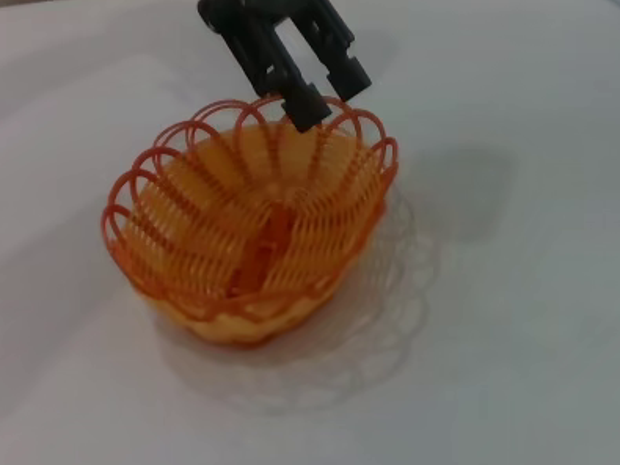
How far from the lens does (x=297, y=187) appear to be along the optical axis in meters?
0.500

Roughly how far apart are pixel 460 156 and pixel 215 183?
0.452 feet

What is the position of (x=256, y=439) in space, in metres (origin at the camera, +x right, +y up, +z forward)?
(-0.020, -0.078, 0.357)

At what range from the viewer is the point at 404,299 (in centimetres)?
42.4

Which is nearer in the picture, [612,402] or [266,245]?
[612,402]

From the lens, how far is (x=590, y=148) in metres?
0.531

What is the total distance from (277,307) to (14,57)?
1.192ft

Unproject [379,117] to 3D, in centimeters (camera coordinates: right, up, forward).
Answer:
(4.2, 7.0, 57.6)

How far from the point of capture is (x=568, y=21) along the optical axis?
68.9cm

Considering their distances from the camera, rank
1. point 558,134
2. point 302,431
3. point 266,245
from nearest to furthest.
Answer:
point 302,431
point 266,245
point 558,134

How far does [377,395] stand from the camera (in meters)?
0.373

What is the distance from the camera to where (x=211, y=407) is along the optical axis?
372 mm

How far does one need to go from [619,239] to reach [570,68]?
7.93 inches

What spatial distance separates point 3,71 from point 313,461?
41.3cm

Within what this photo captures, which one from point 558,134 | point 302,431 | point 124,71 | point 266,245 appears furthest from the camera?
point 124,71

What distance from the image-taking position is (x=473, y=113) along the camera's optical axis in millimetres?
574

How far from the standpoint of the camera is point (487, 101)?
58.6 cm

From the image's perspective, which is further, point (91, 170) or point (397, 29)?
point (397, 29)

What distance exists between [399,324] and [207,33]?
35.6 cm

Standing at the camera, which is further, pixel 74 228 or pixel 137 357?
pixel 74 228

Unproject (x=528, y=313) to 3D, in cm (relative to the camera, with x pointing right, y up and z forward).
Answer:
(9.5, -3.5, 41.0)

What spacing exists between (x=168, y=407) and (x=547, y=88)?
0.343 meters

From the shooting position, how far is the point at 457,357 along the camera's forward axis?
389 millimetres
